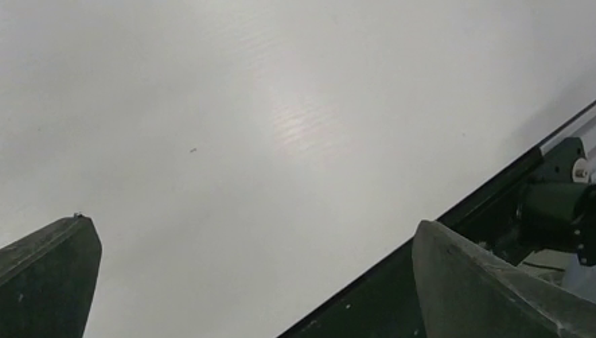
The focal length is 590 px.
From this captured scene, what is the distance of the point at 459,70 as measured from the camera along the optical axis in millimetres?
502

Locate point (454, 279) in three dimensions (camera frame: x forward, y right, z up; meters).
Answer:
(0.116, 0.030, -0.022)

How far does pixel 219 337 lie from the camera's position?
383 millimetres

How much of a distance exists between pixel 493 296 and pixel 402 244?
1.254ft

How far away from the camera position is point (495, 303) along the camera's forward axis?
0.09 meters

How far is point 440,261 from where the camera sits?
4.89 inches

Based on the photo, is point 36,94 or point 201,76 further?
point 201,76

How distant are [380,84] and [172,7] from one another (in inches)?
6.81

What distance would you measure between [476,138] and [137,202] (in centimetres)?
30.7

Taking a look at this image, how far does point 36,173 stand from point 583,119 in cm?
52.6

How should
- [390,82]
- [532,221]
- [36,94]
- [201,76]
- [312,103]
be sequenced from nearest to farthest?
[36,94], [201,76], [312,103], [390,82], [532,221]

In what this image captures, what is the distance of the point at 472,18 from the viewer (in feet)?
1.67

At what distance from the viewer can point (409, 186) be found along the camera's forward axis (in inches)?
18.66

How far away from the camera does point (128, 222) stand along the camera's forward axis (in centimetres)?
34.5

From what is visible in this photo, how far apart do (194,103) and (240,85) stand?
3.5cm

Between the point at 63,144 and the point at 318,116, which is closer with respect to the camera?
the point at 63,144

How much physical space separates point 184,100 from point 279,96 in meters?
0.07

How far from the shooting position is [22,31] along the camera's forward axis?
307 millimetres

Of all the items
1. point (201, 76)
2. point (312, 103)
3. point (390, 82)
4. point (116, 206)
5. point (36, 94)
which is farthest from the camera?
point (390, 82)

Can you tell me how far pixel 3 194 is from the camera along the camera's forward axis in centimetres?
30.5

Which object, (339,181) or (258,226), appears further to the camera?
(339,181)

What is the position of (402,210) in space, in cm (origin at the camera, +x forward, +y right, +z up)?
(47.0, 8.3, -3.3)

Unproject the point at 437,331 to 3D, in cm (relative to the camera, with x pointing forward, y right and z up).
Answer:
(12.7, 3.0, -3.5)
